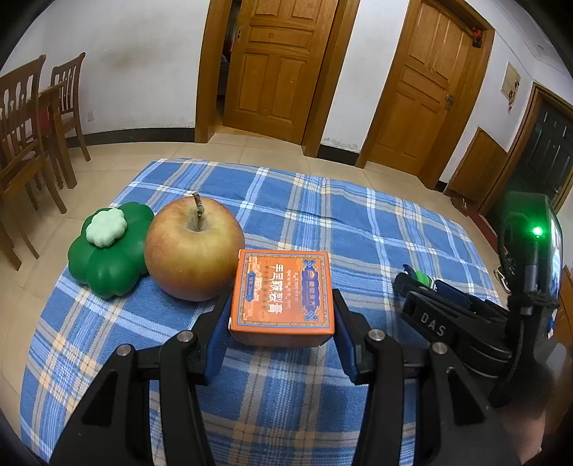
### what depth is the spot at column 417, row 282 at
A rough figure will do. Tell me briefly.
Along the camera's viewing axis, the spot at column 417, row 282 is 155mm out.

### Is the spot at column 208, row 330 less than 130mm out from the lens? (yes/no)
Yes.

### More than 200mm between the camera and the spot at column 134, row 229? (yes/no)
No.

